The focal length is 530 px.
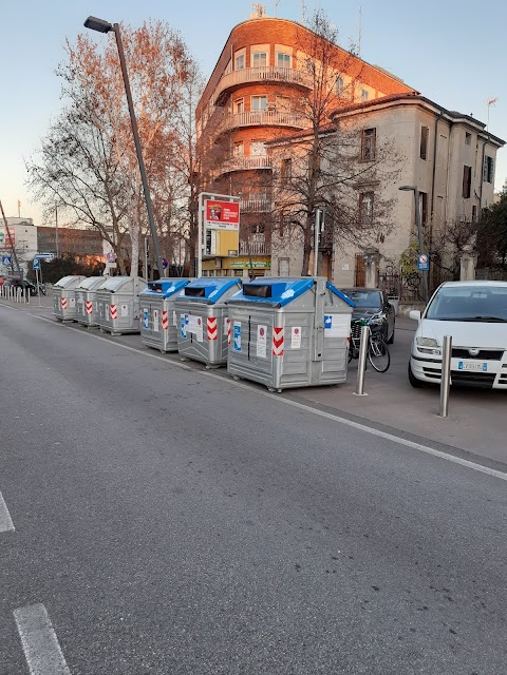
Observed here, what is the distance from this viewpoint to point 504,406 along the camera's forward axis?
24.6 ft

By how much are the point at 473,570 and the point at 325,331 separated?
5.42 metres

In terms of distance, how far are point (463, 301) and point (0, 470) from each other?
23.7ft

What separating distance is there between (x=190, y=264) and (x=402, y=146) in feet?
47.2

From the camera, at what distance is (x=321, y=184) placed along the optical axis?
80.1 feet

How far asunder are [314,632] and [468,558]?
131 cm

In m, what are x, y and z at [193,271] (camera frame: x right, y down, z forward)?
(-4.07, -4.50, 36.06)

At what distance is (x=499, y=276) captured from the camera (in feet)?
90.9

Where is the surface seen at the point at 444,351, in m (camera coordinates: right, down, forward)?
(2.47, 0.18, 6.85)

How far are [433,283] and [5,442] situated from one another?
27.2 m

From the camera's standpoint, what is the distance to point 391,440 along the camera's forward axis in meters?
5.79

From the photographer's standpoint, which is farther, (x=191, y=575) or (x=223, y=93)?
(x=223, y=93)

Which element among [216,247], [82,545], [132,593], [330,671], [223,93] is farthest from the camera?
[223,93]

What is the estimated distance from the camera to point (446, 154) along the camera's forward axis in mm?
31562

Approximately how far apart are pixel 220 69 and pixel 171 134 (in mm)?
19667

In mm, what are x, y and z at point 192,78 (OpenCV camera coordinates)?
(-3236, -13815, 28188)

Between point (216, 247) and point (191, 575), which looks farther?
point (216, 247)

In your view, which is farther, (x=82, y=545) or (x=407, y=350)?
(x=407, y=350)

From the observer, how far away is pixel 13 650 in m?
2.35

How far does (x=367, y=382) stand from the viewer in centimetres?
936

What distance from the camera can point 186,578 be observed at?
294cm

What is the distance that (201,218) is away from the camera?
16297 mm

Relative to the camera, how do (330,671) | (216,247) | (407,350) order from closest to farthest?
1. (330,671)
2. (407,350)
3. (216,247)
